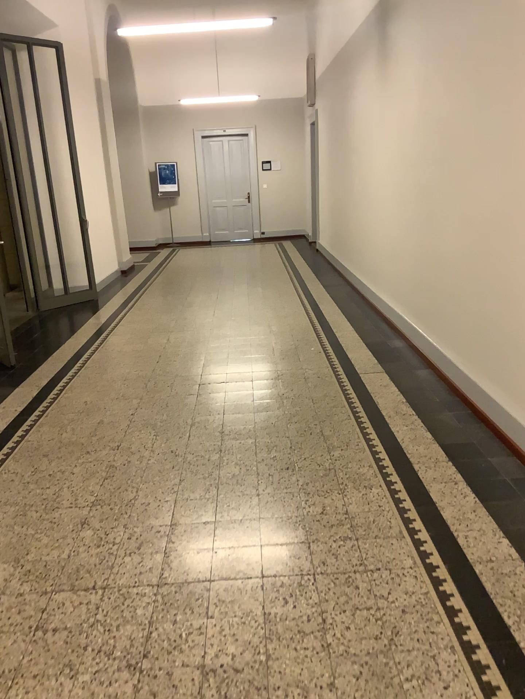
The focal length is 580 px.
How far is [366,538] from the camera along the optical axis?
2.45 metres

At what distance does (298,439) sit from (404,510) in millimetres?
905

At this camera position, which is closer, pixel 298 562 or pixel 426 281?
pixel 298 562

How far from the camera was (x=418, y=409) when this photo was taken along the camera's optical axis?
3.70 m

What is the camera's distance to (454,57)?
3.70 metres

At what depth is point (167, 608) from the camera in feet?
6.88

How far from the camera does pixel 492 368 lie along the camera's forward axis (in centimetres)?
334

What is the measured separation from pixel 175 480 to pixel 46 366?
2.40 m

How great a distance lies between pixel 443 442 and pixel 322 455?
0.68 m

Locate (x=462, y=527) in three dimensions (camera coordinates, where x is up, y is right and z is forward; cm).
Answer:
(-78, 85, 246)

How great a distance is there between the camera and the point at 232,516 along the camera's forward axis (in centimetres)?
266

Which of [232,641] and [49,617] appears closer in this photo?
[232,641]

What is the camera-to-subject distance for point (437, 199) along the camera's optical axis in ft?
13.8

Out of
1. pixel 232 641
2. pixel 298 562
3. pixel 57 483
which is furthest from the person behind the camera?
pixel 57 483

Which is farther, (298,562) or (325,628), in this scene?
(298,562)

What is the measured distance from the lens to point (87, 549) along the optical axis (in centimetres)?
247

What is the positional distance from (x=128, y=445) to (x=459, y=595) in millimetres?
2038

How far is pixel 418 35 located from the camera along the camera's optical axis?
4.35 metres

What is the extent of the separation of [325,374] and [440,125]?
194 centimetres

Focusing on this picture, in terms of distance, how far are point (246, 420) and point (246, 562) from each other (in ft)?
4.65

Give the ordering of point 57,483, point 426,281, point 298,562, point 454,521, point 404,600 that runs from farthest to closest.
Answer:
point 426,281 > point 57,483 > point 454,521 > point 298,562 > point 404,600

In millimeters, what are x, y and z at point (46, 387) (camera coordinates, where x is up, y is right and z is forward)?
(-354, -1653, 4480)

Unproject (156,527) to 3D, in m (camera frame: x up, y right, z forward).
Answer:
(-0.83, -0.47, 2.60)
